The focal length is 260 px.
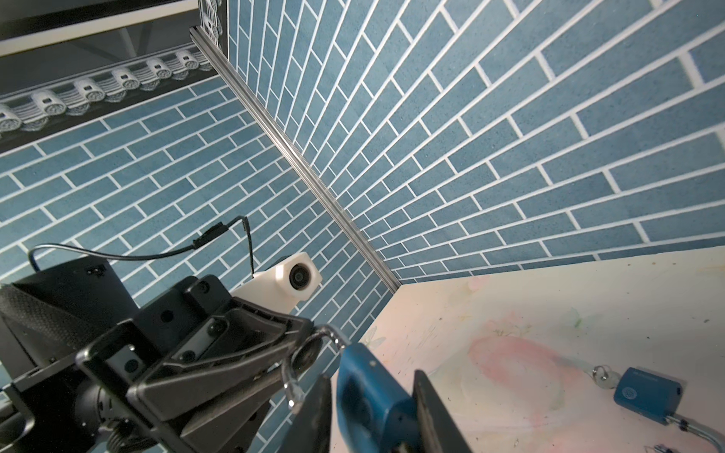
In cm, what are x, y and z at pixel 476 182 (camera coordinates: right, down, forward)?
(20.6, -7.3, 47.0)

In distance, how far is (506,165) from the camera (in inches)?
16.41

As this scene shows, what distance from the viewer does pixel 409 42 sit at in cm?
41.1

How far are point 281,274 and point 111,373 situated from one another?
104 millimetres

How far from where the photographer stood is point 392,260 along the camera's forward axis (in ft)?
2.73

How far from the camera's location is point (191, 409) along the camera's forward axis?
123mm

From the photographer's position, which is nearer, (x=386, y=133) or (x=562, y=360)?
(x=562, y=360)

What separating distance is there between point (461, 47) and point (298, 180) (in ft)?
1.91

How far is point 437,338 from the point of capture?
510 millimetres

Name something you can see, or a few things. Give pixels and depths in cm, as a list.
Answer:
- blue padlock (372, 397): 7.9 cm
- mat (512, 313): 42.8 cm

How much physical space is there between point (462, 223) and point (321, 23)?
45.2 cm

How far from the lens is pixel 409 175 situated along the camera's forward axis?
57.2cm

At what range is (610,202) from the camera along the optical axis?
0.35 meters

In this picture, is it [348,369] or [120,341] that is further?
[120,341]

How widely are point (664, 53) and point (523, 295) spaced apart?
32.9 centimetres

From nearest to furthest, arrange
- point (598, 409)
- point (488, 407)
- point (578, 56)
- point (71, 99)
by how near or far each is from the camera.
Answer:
point (598, 409), point (578, 56), point (488, 407), point (71, 99)

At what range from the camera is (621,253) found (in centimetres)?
37.5

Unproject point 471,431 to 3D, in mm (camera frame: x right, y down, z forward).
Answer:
(138, 243, 319)
